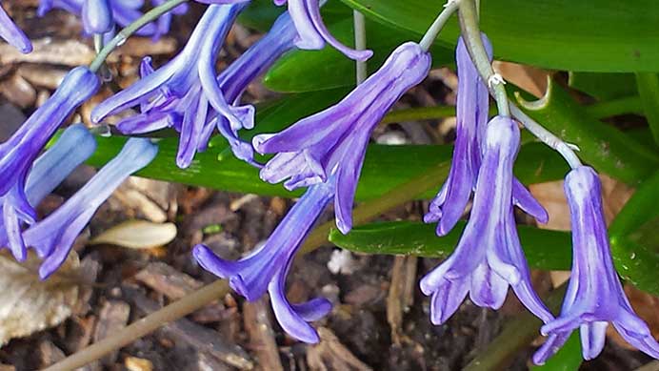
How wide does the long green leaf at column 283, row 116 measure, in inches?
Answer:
Roughly 0.7 inches
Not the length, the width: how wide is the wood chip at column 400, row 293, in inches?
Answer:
Roughly 0.2 inches
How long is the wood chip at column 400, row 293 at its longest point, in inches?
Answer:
Roughly 0.7 inches
